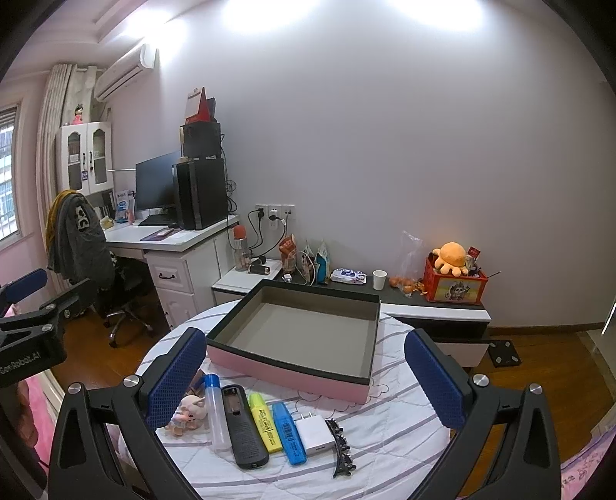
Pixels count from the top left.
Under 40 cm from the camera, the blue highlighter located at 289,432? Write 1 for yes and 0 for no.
1
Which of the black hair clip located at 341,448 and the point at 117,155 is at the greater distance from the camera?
The point at 117,155 is deeper.
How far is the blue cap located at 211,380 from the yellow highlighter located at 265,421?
10.4 cm or so.
